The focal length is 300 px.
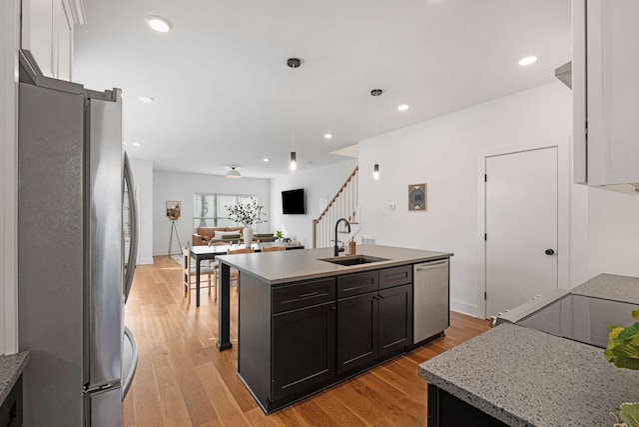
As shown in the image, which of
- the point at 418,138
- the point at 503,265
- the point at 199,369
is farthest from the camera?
the point at 418,138

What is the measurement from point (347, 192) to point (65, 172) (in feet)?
18.5

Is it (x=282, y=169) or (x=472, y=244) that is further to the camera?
(x=282, y=169)

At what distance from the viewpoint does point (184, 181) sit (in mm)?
9594

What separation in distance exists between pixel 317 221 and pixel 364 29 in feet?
17.6

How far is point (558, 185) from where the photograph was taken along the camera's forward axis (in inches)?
118

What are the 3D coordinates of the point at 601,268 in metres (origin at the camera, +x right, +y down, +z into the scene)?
(2.09, 0.41, 2.20)

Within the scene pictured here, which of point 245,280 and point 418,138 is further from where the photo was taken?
point 418,138

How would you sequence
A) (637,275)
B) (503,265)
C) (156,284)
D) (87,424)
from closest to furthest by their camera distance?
(87,424), (637,275), (503,265), (156,284)

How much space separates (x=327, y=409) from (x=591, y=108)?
2.11 m

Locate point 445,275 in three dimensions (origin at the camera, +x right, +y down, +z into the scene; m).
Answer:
(1.31, 0.64, 3.08)

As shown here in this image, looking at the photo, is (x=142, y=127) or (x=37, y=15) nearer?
(x=37, y=15)

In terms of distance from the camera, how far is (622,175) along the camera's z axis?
58 centimetres

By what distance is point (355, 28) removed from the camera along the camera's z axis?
7.05ft

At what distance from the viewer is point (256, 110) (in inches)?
151

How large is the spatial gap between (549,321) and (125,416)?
249 centimetres

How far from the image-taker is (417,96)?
11.1ft

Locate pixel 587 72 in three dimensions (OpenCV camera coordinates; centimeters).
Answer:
(56, -29, 62)

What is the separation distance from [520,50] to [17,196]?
10.7 ft

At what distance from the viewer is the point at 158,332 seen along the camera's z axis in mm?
3299

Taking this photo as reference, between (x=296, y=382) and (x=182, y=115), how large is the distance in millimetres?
3599

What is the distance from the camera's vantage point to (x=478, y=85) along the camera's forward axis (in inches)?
122

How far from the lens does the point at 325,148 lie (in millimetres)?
6016
